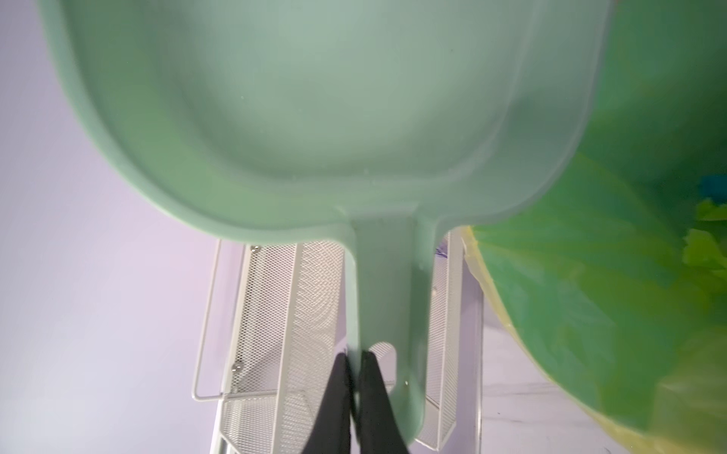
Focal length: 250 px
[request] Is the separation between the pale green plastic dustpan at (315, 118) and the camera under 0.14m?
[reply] Yep.
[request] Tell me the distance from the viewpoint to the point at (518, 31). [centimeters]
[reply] 10.0cm.
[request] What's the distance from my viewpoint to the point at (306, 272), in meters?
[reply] 0.232m.
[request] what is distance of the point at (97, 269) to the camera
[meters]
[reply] 0.299m.
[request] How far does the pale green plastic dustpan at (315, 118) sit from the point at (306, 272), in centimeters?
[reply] 16.5cm.
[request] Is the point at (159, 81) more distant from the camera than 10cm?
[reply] Nope.
